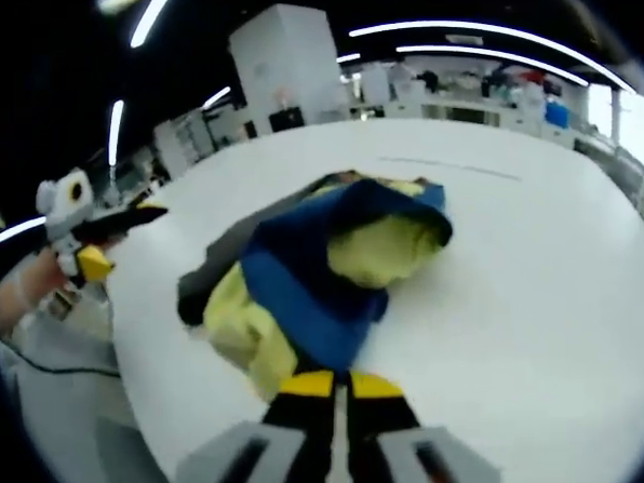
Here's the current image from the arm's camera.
Give the depth of the point at (x=273, y=120) relative to the camera. Give it in cm.
247.7 centimeters
Give the depth of the point at (x=195, y=204) relative to the camera. Give it in cm.
55.5 centimeters
Give the depth of the point at (x=510, y=178) relative to the camera. Give it in cm.
29.0 centimeters
Give the depth of the point at (x=493, y=305) relative to the camera. Give it in cm.
13.6 centimeters
Give the depth of the point at (x=178, y=403) relative to the camera. Give it in cm.
12.8 centimeters
Give the depth of the point at (x=317, y=72) relative to the camera. Give it in cm.
236.4 centimeters
the depth at the point at (x=179, y=335)? Give it in cm.
19.3 centimeters
